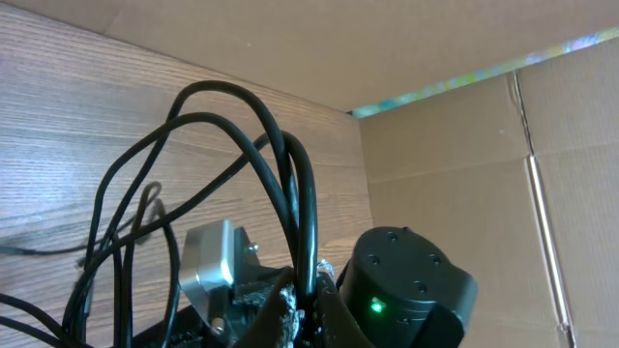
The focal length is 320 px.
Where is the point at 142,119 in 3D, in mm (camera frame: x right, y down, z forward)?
(-269, -88, 501)

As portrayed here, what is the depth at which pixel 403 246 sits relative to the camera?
18.8 cm

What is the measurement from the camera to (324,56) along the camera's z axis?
0.623 meters

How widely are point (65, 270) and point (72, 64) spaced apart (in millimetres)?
281

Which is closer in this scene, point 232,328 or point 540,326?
point 232,328

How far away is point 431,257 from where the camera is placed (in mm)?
184

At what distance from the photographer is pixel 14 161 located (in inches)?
14.74

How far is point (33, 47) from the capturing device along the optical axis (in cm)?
40.8

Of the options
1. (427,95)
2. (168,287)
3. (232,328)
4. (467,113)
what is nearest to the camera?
(232,328)

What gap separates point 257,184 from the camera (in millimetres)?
659

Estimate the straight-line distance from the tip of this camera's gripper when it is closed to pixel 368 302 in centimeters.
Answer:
8.7

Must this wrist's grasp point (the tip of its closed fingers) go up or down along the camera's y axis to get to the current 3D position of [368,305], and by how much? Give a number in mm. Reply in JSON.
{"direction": "down", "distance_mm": 37}

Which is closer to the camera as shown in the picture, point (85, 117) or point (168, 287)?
point (85, 117)

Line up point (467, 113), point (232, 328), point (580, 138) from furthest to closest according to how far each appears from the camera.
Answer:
point (467, 113) > point (580, 138) > point (232, 328)

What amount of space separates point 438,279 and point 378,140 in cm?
85.8

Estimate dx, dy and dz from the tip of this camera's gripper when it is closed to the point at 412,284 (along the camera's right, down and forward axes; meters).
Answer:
(0.055, 0.025, 0.071)

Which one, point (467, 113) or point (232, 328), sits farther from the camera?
point (467, 113)

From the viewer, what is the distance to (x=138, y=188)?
1.562 ft

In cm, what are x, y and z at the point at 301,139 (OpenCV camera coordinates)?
(-2.4, -8.7, 79.5)

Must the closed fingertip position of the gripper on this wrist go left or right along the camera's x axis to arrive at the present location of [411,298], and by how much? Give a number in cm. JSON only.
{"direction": "right", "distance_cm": 5.2}

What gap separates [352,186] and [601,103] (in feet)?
1.941

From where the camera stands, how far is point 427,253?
7.29 inches

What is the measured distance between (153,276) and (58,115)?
259 mm

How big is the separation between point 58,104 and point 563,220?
3.111ft

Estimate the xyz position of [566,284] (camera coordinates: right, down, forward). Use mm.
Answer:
(549, 237, 668)

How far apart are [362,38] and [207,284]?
54.3 centimetres

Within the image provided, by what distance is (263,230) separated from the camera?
650 millimetres
